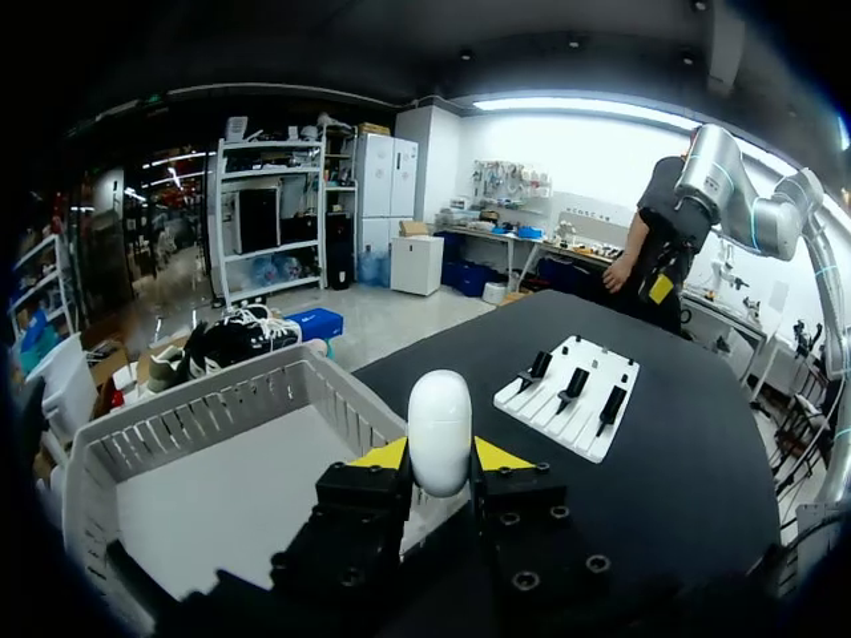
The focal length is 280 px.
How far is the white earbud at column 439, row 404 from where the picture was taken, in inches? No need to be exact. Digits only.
4

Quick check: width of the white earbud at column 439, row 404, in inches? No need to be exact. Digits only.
1

